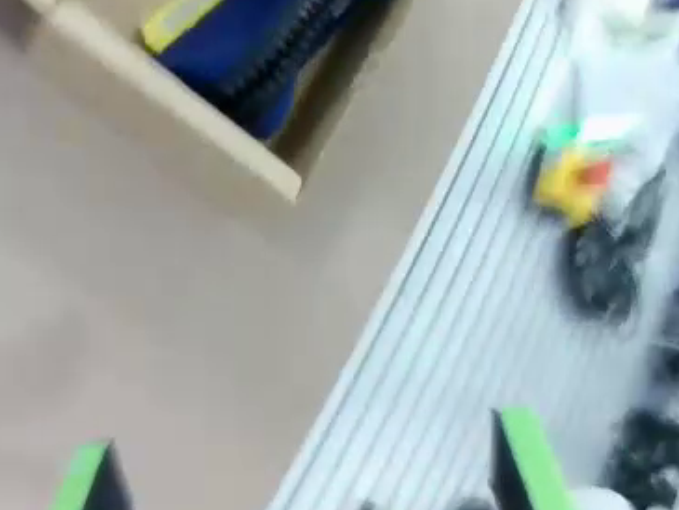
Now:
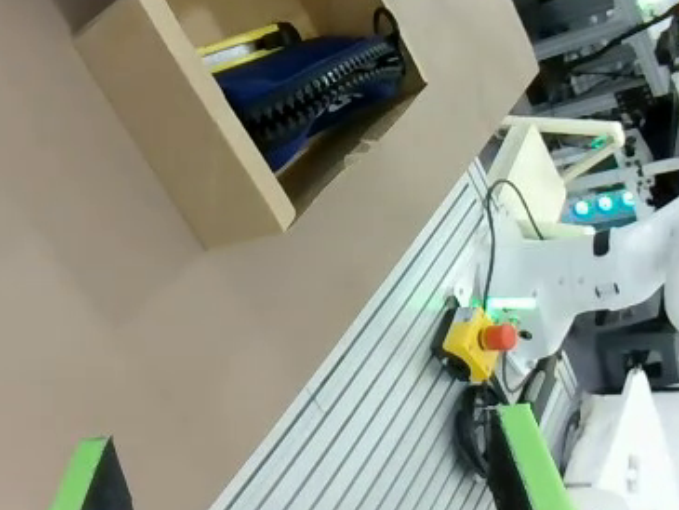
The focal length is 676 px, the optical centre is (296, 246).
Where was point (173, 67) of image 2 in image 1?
[119, 80]
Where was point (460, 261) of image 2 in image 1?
[543, 86]
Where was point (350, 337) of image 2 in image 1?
[433, 208]
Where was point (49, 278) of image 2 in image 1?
[76, 310]
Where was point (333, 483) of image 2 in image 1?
[443, 359]
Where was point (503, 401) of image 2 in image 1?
[613, 225]
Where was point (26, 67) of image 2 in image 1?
out of view
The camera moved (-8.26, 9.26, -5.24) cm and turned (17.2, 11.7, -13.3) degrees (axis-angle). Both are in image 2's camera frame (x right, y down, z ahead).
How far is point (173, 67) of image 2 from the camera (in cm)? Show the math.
Match in image 1: (119, 80)
Lens distortion: too large to triangulate
Depth by eye ≈ 39.7 cm
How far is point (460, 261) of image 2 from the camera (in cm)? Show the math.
Match in image 1: (543, 86)
Lens distortion: too large to triangulate
Depth by eye ≈ 97.2 cm
